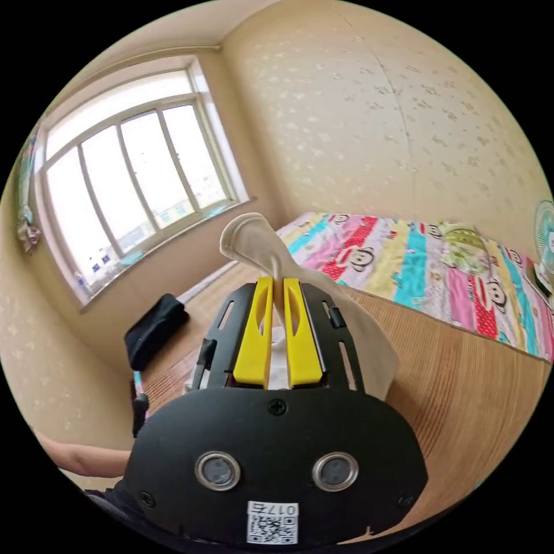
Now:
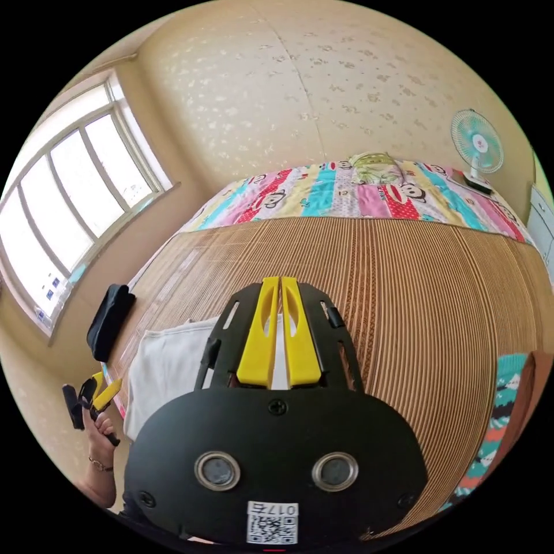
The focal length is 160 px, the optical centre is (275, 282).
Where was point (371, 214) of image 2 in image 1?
[460, 321]
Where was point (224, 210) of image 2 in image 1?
[302, 250]
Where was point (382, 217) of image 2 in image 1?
[469, 328]
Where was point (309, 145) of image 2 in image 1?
[401, 198]
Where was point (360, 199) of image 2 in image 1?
[451, 292]
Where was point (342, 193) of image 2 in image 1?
[434, 277]
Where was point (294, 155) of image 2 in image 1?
[383, 204]
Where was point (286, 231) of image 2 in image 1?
[379, 318]
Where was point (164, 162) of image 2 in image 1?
[244, 172]
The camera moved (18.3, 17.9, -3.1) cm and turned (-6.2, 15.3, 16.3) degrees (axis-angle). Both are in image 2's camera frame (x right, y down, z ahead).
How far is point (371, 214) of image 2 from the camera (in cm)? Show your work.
In image 1: (460, 321)
Lens distortion: too large to triangulate
Depth by eye ≈ 52.2 cm
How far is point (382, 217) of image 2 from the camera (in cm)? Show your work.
In image 1: (469, 328)
Lens distortion: too large to triangulate
Depth by eye ≈ 49.4 cm
